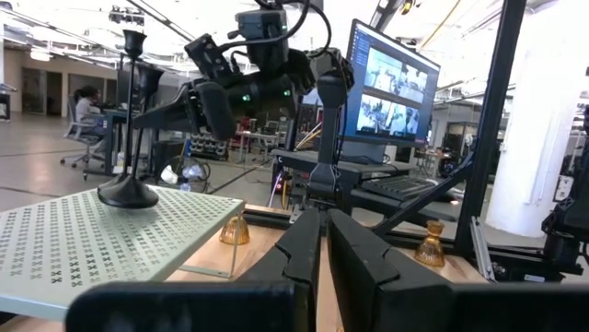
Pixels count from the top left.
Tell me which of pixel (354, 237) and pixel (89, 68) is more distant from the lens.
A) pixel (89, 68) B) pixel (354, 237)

A)

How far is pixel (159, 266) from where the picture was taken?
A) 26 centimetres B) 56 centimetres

A)

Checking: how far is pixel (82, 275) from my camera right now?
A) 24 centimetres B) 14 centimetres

A)

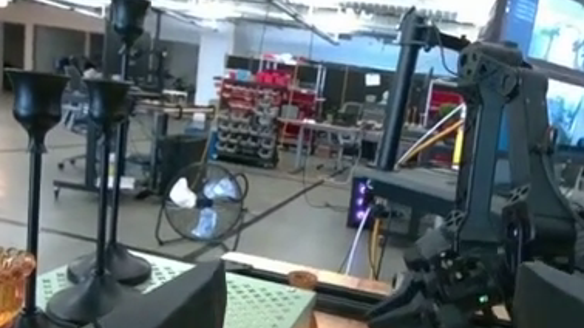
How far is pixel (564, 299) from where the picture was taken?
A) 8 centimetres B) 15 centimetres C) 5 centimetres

A)

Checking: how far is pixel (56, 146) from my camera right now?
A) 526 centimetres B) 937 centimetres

A)

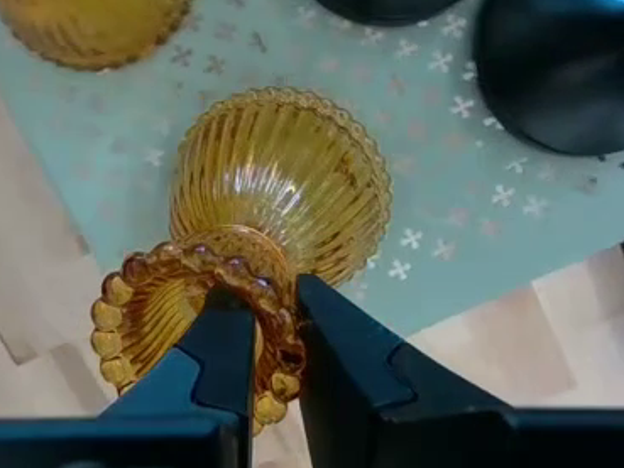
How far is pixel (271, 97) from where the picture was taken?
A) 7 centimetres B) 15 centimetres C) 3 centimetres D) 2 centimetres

B)

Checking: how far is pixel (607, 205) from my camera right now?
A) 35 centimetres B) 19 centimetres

B)

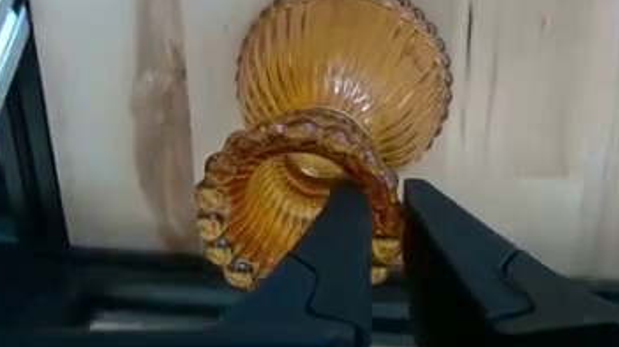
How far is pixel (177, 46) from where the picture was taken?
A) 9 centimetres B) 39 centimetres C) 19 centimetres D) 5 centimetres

C)

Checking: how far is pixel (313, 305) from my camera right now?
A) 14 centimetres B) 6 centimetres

B)

